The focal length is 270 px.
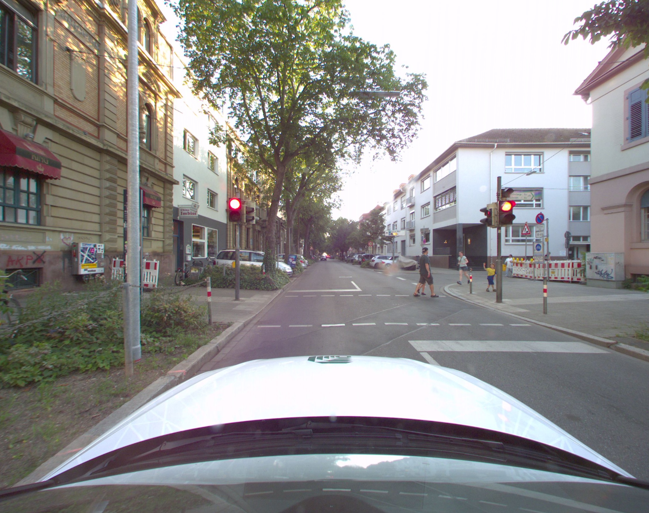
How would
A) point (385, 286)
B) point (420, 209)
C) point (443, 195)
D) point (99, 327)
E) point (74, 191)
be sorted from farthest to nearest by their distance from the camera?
point (420, 209) → point (443, 195) → point (385, 286) → point (74, 191) → point (99, 327)

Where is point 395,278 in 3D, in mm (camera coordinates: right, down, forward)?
(4258, 1293, 15898)

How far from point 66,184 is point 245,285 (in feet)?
21.5

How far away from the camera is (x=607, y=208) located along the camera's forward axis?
10849 millimetres

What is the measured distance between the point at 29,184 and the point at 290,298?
26.6ft

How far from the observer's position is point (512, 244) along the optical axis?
2251 centimetres

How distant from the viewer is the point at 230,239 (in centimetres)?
2328

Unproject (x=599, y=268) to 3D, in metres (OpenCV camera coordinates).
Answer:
(11.24, 0.49, 10.77)

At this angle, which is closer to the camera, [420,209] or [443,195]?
[443,195]

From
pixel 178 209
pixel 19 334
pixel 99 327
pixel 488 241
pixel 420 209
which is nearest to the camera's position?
pixel 19 334

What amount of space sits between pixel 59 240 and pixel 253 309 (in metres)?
6.65

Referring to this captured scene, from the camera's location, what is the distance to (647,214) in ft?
35.8

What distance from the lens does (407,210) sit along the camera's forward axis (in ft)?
119

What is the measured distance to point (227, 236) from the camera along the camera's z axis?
74.9 ft

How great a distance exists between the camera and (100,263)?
968cm

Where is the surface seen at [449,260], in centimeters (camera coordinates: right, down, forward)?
(1157, 32, 2445)

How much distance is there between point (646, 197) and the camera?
9.92 meters

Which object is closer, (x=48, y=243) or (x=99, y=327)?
(x=99, y=327)

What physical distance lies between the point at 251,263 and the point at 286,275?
2.70 m

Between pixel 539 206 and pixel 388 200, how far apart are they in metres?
24.1

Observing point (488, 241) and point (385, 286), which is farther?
point (488, 241)

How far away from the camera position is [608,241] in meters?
10.9

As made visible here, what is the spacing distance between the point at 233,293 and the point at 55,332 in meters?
6.07
